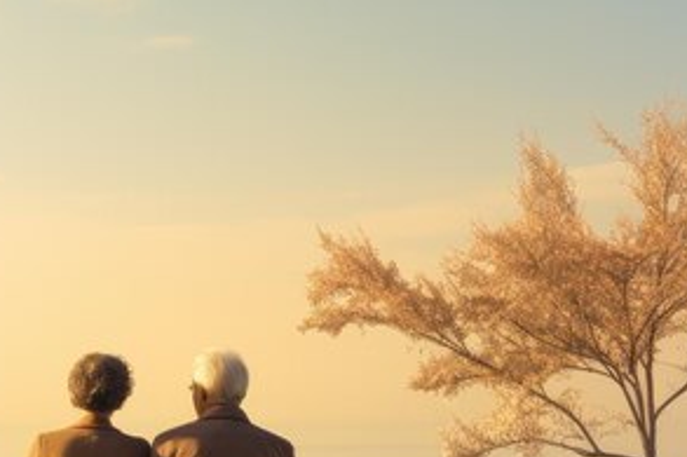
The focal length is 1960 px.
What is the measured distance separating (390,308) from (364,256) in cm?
72

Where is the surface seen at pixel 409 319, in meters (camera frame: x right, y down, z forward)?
(0.81, 1.13, 24.30)

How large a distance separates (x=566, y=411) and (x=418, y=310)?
8.15 ft

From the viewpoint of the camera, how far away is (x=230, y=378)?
40.0ft

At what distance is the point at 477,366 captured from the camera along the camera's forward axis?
24.8 metres

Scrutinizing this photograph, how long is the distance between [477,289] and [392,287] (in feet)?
3.55

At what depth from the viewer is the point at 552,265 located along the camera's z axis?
23858 mm

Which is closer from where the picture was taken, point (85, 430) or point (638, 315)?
point (85, 430)

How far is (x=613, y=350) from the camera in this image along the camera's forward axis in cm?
2456

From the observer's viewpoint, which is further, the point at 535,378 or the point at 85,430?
the point at 535,378

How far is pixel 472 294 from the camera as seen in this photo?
24.5 meters

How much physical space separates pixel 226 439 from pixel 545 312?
12633 mm

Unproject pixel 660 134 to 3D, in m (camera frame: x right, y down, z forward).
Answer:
(3.89, -1.15, 24.57)

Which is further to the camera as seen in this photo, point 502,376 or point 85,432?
point 502,376

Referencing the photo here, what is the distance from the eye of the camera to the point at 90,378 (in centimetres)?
1191

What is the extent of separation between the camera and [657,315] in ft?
79.6

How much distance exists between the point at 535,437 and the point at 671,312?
2.38 m

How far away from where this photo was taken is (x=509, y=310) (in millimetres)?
24308

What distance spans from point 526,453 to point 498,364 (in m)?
1.33

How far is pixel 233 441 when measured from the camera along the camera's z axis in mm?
11997

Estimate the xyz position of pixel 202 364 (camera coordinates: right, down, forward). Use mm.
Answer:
(-877, 849, 12220)
